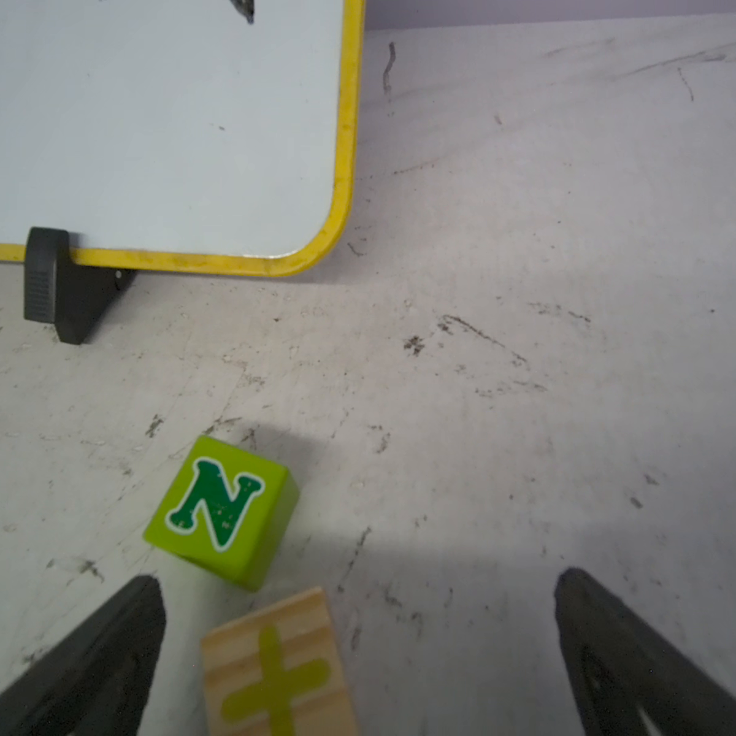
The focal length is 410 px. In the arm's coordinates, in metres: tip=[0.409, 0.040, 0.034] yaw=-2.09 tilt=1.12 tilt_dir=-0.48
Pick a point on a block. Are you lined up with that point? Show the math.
Block: pixel (222, 517)
Where the gripper would land if lowered vertically: (359, 608)
Error right in the picture ≈ -0.033 m
Error up in the picture ≈ 0.016 m
Picture right, in the arm's axes = (cos(yaw), sin(yaw)) = (cos(-2.09), sin(-2.09)) = (-0.496, -0.868)
Picture up, in the arm's axes = (-sin(yaw), cos(yaw)) = (0.868, -0.496)
Move = error right · picture right + error up · picture up = -0.033 · (-0.496, -0.868) + 0.016 · (0.868, -0.496) = (0.030, 0.021) m
Target = tip + move = (0.409, 0.040) + (0.030, 0.021) = (0.439, 0.061) m
Length of the move = √(0.030² + 0.021²) = 0.037 m
Lined up (within 0.02 m)? 0.037 ≥ 0.02, so no
